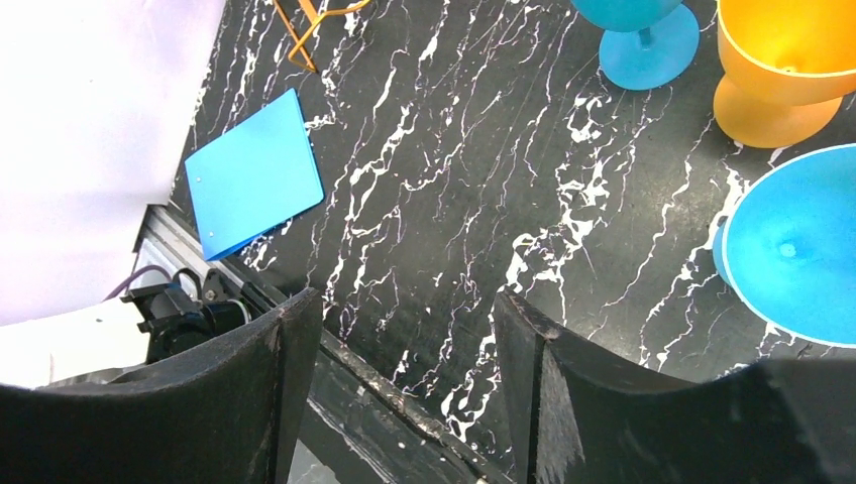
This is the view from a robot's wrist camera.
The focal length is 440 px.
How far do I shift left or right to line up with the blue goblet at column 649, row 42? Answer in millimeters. Right 191 mm
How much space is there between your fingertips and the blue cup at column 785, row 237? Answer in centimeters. About 25.7 cm
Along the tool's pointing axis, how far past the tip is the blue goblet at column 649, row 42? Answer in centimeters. About 26.9 cm
